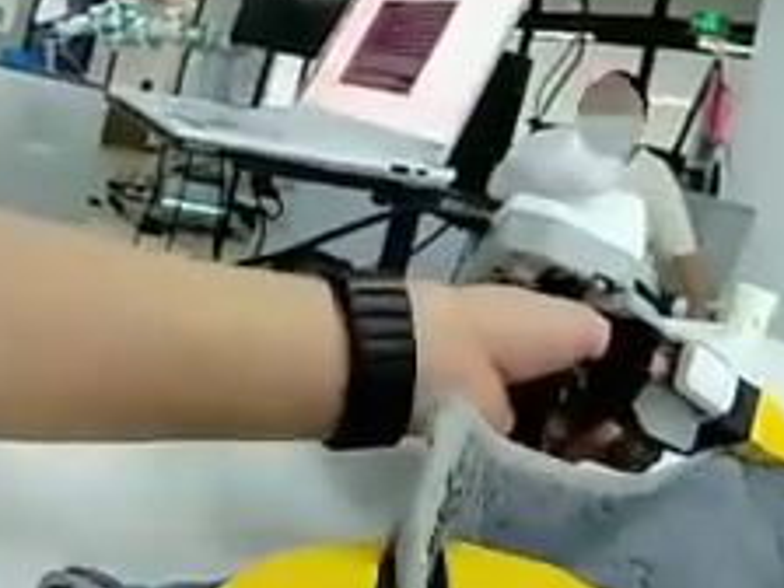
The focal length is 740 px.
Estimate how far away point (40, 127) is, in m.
3.23
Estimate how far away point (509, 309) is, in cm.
26.0
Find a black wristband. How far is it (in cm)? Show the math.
Location: (376, 309)
Edges: (370, 278), (370, 446)
Size in the image = 446 - 278 = 168 px
True size ≈ 5.4 cm
Distance from the camera = focal length · true size / size in the image = 740 · 5.4 / 168 = 23.8 cm
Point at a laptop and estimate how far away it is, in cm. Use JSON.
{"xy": [400, 75], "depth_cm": 76.5}
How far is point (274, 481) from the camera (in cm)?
30.2
